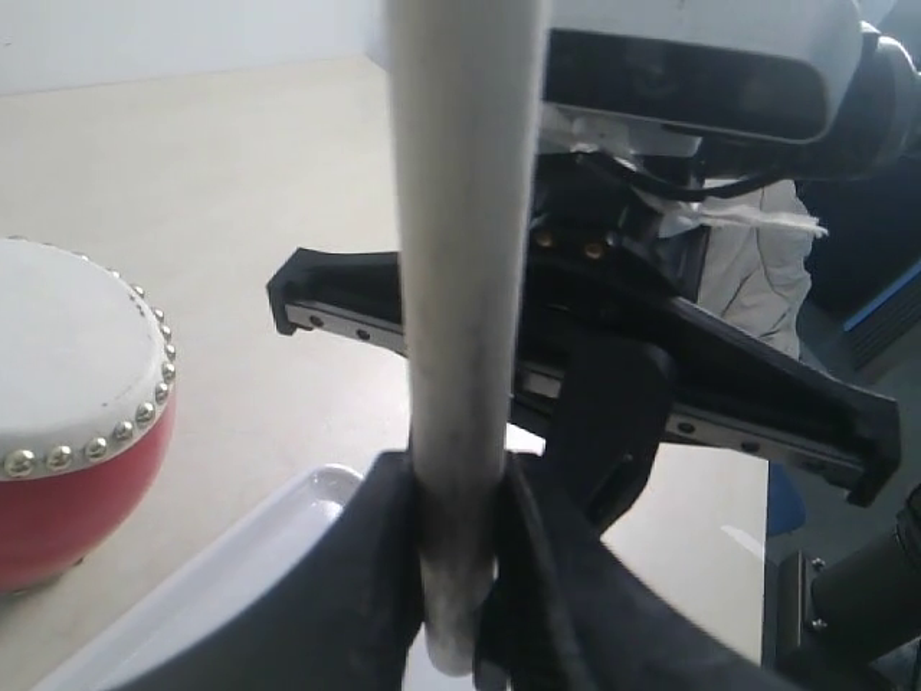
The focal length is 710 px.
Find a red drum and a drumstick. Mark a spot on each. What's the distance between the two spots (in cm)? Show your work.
Red drum: at (88, 353), depth ~ 29.5 cm
Drumstick: at (465, 58), depth ~ 6.0 cm
Gap across the image ~ 15.8 cm
Depth gap = 29.5 - 6.0 = 23.5 cm
Total distance = sqrt(gap across the image**2 + depth gap**2) = sqrt(15.8**2 + 23.5**2) = 28.3 cm
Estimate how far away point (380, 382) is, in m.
0.539
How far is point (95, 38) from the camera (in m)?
0.624
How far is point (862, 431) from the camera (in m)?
0.168
